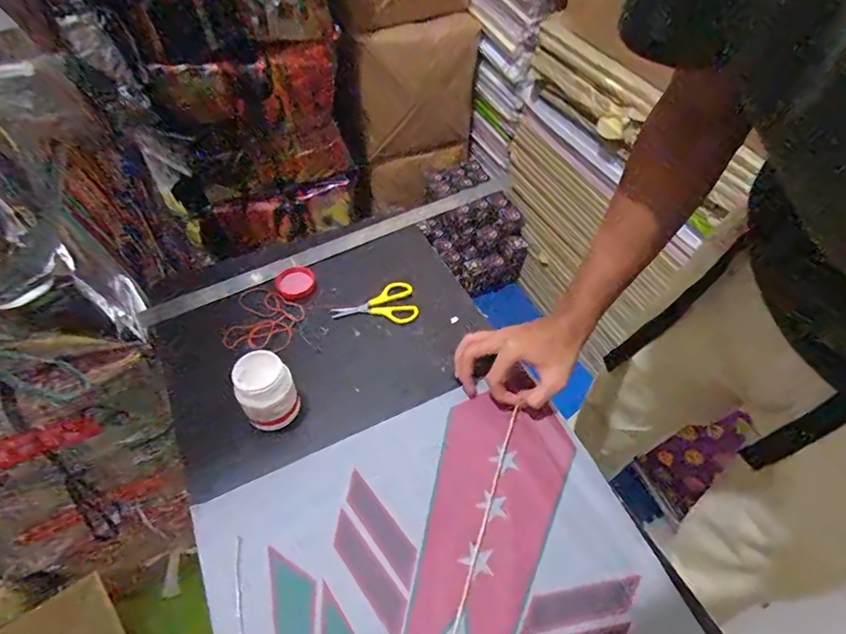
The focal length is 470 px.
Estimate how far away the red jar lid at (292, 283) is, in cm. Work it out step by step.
Opposite edges: (274, 283), (316, 283)
Real size parallel to the image plane ≈ 5.9 cm
Size in pixels = 316 - 274 = 42 px
Distance = focal length · real size / size in pixels = 470 · 5.9 / 42 = 66.0 cm
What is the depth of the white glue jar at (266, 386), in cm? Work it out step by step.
Opposite edges: (247, 353), (284, 428)
Real size parallel to the image plane ≈ 9.0 cm
Size in pixels = √((284 - 247)² + (428 - 353)²) = 84 px
Distance = focal length · real size / size in pixels = 470 · 9.0 / 84 = 50.4 cm
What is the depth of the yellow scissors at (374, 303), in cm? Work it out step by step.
Opposite edges: (329, 310), (419, 310)
Real size parallel to the image plane ≈ 12.3 cm
Size in pixels = 419 - 329 = 90 px
Distance = focal length · real size / size in pixels = 470 · 12.3 / 90 = 64.2 cm
